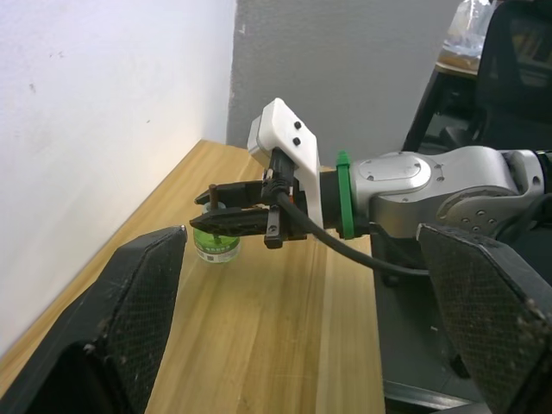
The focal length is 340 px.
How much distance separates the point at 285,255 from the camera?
1.306 ft

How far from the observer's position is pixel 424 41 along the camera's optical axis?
594mm

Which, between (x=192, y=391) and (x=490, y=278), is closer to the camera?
(x=490, y=278)

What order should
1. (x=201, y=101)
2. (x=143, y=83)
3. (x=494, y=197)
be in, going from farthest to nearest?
(x=201, y=101)
(x=143, y=83)
(x=494, y=197)

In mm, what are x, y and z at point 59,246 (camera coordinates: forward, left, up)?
(293, 185, -36)

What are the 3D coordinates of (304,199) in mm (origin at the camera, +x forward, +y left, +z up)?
(256, -23, 4)

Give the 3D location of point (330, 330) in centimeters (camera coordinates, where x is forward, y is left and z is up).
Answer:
(32.1, -5.4, -11.9)

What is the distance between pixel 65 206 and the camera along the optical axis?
289 mm

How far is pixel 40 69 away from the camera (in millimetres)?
232

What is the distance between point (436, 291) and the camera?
9.5 cm

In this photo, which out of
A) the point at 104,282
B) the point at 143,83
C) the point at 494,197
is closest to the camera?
the point at 104,282

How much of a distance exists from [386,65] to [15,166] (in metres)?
0.596

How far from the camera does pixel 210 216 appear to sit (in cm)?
28.8

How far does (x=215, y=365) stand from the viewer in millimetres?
280

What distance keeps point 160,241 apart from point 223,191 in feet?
0.676

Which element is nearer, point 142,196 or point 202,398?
point 202,398

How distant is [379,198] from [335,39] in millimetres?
470

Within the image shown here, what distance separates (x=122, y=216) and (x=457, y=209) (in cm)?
33.2

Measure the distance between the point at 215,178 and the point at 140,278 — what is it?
0.440 m

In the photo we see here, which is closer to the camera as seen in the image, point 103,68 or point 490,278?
point 490,278

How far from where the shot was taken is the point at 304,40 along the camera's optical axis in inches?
24.68

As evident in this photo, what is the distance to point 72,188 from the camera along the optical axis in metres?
0.291

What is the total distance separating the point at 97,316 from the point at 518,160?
271 millimetres
